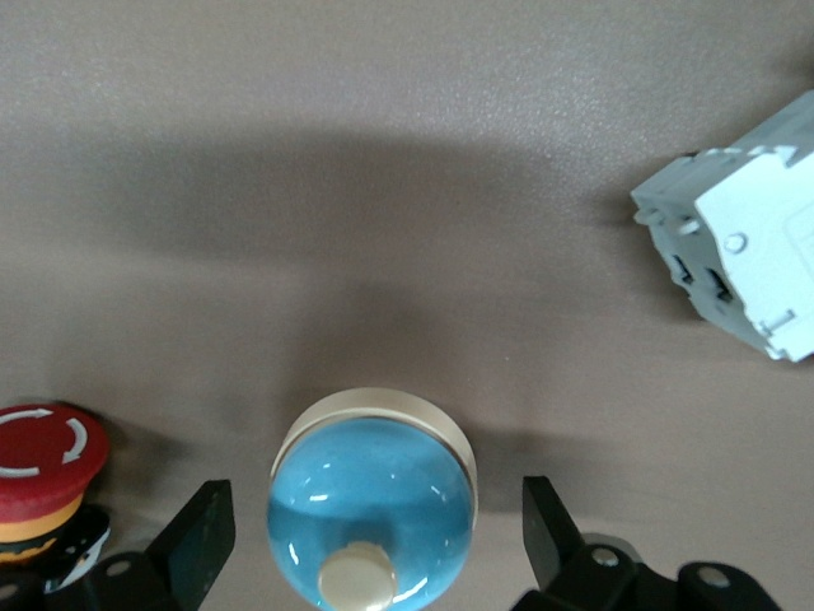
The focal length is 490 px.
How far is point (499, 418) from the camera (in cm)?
14.9
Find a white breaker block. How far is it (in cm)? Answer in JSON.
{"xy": [728, 213], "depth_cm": 9.7}
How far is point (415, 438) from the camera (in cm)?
13.3
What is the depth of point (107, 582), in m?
0.099
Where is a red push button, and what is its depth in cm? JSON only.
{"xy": [55, 446], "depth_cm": 14.0}
